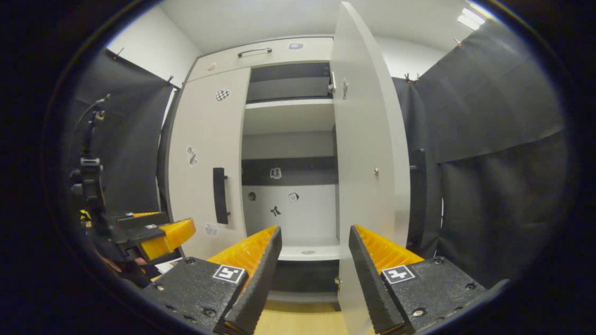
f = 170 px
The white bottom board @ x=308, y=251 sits 45.8 centimeters from the camera.
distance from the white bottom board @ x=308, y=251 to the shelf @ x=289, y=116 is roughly 46.5 centimeters
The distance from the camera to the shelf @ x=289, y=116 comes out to 47.9 centimeters.
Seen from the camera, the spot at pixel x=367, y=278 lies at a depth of 7.4 centimeters.
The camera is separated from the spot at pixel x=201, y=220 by 38.2 centimeters.
